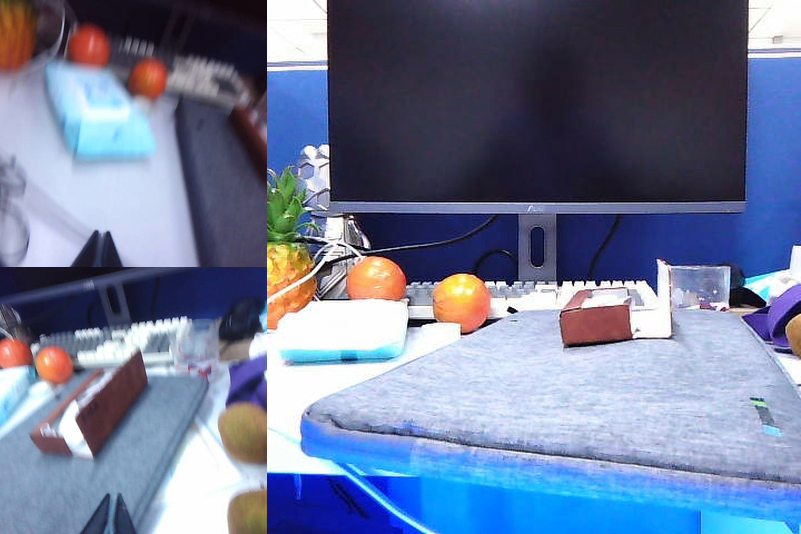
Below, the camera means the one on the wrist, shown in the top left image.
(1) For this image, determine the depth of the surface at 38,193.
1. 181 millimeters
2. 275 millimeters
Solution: 2
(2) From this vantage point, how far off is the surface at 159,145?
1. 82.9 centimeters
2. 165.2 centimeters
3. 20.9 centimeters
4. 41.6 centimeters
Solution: 4
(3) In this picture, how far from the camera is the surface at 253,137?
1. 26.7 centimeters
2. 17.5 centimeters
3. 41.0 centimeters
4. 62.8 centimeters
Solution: 3
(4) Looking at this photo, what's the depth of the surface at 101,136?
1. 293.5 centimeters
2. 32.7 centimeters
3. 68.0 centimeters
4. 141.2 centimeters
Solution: 2
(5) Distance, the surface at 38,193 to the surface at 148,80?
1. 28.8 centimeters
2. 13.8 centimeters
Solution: 1
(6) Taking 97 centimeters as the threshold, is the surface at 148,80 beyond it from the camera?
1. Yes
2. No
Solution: 2
